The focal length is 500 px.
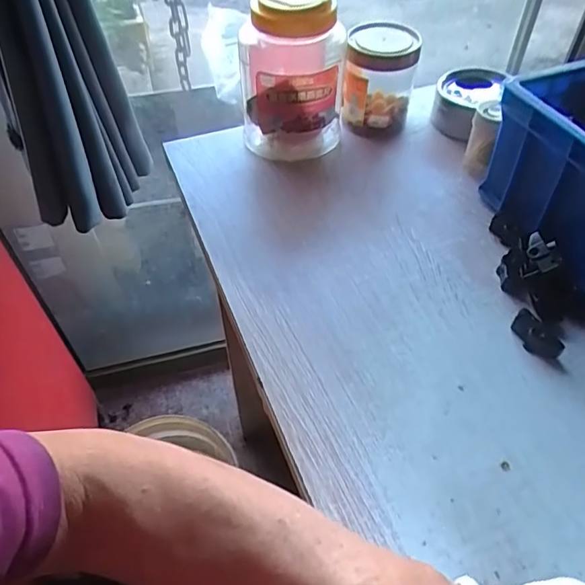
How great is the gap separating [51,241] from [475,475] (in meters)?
1.010

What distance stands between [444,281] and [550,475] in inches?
7.51

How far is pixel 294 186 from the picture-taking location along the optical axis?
1.865 ft

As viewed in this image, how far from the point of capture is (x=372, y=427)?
14.96 inches

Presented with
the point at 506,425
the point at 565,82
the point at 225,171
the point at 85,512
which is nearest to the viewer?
the point at 85,512

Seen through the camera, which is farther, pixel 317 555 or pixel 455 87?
pixel 455 87

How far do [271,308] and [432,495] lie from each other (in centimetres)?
20.4

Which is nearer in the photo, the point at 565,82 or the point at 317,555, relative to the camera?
the point at 317,555

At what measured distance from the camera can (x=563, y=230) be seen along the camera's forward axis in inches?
17.97

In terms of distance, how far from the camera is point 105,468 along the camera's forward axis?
282 millimetres

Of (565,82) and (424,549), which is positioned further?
(565,82)

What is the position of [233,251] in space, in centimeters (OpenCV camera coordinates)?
(-6.0, -4.2, 51.1)

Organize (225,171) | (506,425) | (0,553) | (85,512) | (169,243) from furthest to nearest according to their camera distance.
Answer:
(169,243)
(225,171)
(506,425)
(85,512)
(0,553)

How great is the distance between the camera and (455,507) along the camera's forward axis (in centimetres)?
34.5

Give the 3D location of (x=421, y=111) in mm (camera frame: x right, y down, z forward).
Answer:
(168, -235, 651)

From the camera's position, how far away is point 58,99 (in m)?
0.496

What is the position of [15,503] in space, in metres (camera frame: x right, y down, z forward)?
(-0.136, 0.104, 0.247)

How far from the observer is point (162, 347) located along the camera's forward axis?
48.30 inches

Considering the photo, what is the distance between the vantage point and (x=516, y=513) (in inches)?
13.50

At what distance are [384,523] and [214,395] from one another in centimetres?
94.6

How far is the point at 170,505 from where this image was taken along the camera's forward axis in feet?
0.919

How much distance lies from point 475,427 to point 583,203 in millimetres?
217

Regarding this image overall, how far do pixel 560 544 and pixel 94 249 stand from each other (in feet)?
3.442
